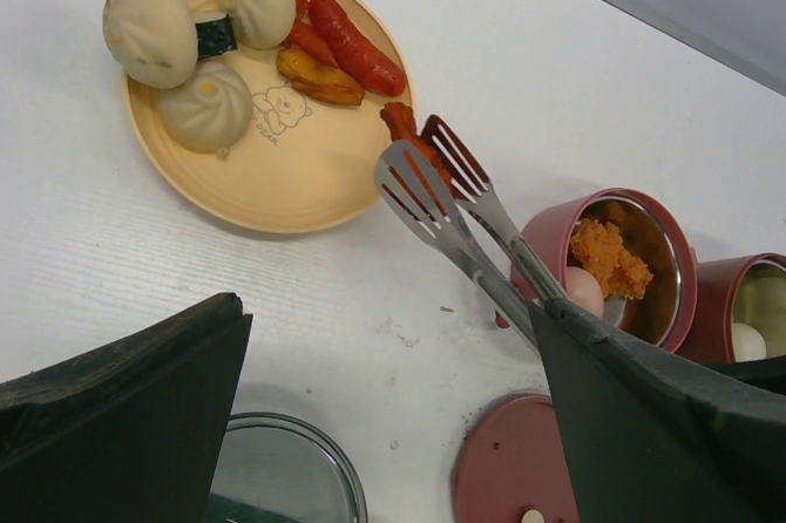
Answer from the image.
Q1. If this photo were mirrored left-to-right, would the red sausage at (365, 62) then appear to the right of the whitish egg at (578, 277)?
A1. Yes

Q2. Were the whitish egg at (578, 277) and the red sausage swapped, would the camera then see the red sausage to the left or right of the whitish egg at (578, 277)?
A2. Right

